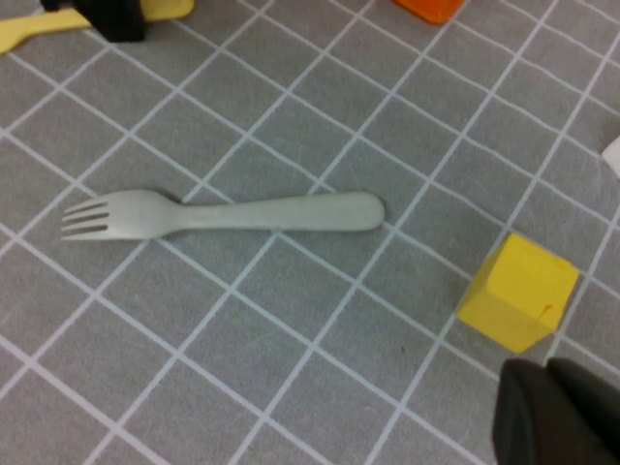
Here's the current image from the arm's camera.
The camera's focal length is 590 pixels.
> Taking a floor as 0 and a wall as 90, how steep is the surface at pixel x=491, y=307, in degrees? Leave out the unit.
88
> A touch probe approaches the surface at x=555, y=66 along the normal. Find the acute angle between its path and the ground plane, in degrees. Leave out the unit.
90
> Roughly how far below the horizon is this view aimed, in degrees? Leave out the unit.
62
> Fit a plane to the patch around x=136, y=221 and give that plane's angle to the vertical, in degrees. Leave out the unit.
79
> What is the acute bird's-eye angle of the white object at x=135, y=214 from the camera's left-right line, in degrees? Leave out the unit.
6
